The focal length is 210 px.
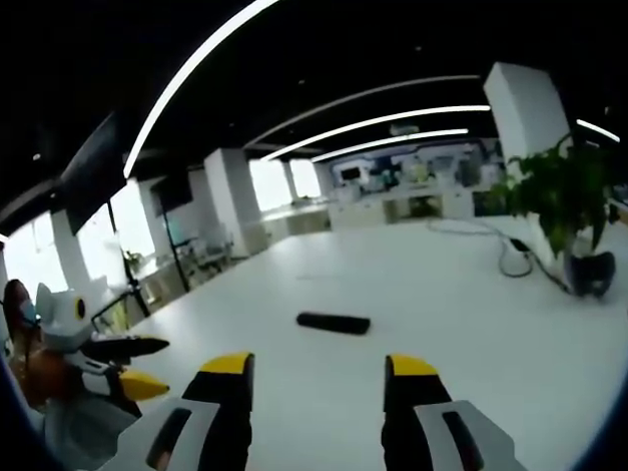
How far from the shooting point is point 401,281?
47.4cm

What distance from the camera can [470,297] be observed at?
32.2 cm

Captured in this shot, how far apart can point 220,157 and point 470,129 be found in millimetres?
5221

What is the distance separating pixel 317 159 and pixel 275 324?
204.19 inches

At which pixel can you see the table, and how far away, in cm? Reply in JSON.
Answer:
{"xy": [476, 296], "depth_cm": 31.6}

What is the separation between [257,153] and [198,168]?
54.85 inches

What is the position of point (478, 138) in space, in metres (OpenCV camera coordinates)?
(3.593, -2.253, 3.286)

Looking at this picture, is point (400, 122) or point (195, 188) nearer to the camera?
point (195, 188)

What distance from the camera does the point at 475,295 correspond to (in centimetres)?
32.1

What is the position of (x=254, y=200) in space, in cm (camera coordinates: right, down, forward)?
(-119.3, -71.1, 415.1)

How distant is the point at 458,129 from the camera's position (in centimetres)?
349.5

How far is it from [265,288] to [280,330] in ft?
0.84

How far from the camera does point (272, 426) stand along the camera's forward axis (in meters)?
0.18

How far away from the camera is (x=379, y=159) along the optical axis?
15.450 ft

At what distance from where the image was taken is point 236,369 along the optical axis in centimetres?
7.9

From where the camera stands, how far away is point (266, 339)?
37.0 cm

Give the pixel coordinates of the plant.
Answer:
(566, 195)

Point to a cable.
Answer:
(516, 258)

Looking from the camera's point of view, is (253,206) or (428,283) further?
(253,206)

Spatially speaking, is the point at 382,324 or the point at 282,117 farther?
the point at 282,117
